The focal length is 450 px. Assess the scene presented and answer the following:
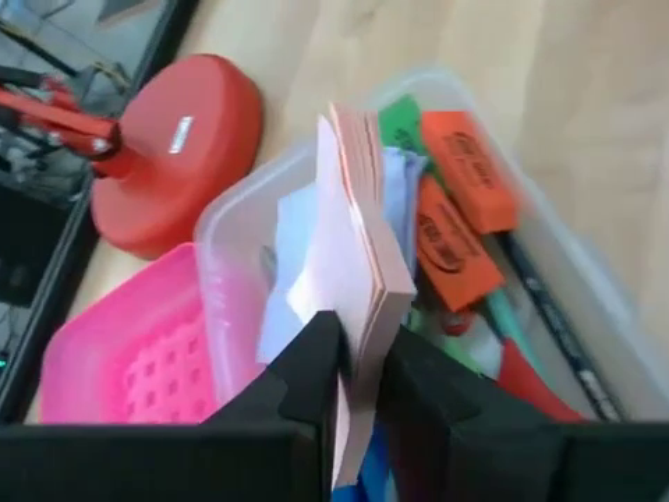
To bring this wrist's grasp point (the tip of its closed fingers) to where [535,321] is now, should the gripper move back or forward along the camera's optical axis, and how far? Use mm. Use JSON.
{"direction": "forward", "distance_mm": 41}

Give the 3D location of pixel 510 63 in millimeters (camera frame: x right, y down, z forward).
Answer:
(76, -81, 199)

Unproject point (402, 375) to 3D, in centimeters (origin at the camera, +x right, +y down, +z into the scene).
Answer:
(1.2, 2.2, 7.9)

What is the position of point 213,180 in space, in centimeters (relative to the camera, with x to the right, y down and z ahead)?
(-7.0, -4.0, 25.8)

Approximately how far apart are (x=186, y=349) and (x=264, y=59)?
0.662 feet

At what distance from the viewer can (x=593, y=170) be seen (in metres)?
0.164

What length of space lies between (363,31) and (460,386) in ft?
0.796

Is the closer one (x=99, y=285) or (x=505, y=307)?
(x=505, y=307)

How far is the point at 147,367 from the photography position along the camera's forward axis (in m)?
0.246

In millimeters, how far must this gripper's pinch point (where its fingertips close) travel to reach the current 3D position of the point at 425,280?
58

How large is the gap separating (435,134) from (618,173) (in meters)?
0.063

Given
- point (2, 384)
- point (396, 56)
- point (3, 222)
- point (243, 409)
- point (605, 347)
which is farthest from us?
point (3, 222)

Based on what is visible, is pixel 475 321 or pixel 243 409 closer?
pixel 243 409

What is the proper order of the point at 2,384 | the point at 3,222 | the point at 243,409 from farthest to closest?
the point at 3,222 > the point at 2,384 > the point at 243,409

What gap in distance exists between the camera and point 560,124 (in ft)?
0.579

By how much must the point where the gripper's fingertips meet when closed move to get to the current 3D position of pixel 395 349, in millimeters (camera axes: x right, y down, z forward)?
(6, -2, -24)

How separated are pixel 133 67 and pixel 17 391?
280.5 cm

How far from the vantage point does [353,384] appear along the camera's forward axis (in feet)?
0.298

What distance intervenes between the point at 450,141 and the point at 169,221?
0.562 feet

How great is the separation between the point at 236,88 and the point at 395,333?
0.233 m

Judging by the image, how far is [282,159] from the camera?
0.203 m

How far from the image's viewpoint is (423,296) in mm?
160

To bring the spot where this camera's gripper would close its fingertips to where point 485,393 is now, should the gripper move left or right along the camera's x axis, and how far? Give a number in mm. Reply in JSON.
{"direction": "right", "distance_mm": 17}

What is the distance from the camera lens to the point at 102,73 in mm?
2723

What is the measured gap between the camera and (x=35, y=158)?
2851mm

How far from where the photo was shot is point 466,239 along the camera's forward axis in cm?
15.4

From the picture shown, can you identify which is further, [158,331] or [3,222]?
[3,222]
